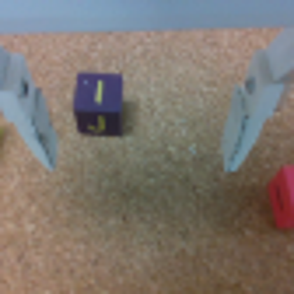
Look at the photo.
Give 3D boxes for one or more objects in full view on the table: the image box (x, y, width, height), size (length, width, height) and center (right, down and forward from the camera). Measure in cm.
- purple cube: [74, 74, 48, 62]; [3.5, 3.5, 3.8]; [-3.6, -3.1, 28.5] cm

